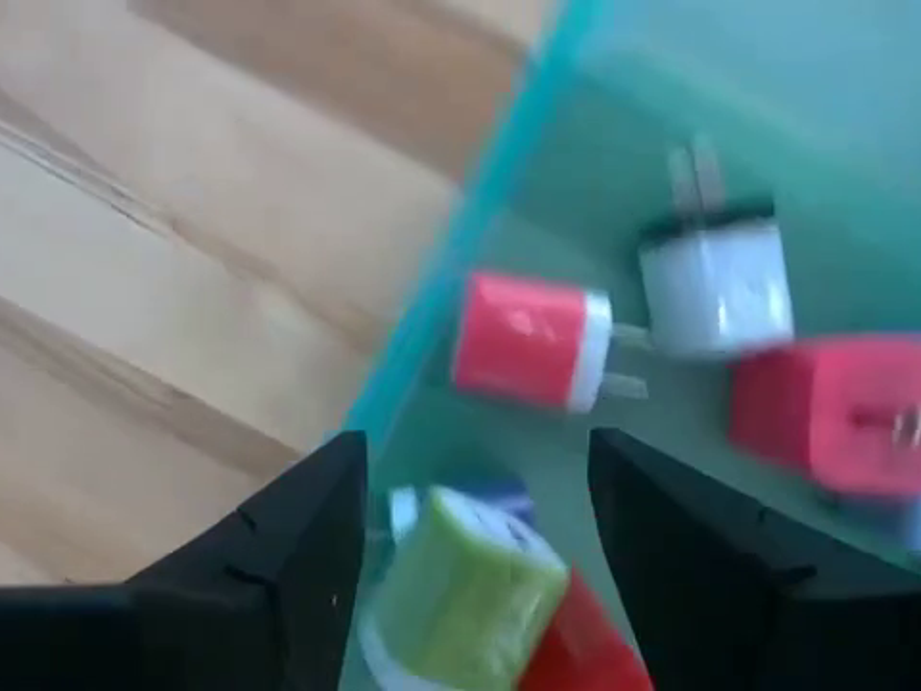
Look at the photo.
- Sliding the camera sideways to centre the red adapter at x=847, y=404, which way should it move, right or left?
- Right.
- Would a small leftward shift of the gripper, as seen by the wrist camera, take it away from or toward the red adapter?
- Away from.
